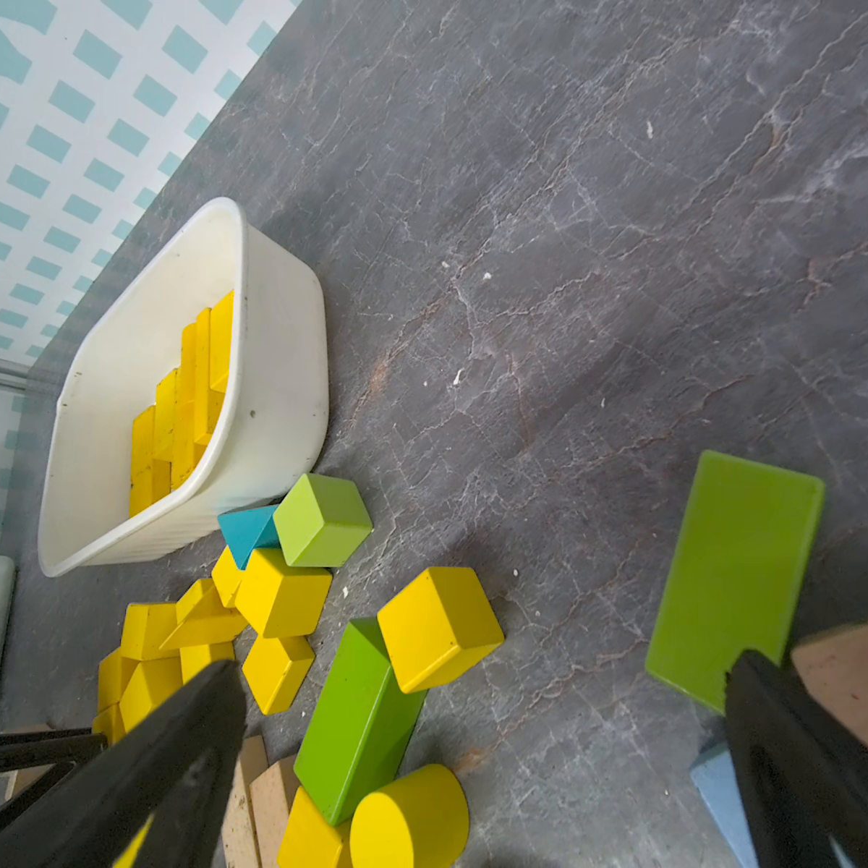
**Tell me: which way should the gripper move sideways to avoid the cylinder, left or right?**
right

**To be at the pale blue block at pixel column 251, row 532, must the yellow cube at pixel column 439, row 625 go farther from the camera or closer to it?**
farther

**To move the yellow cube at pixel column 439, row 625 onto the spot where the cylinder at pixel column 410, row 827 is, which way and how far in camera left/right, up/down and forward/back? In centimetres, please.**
0.9cm to the left, 5.8cm down, 0.9cm back

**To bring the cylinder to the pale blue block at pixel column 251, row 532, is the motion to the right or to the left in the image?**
left

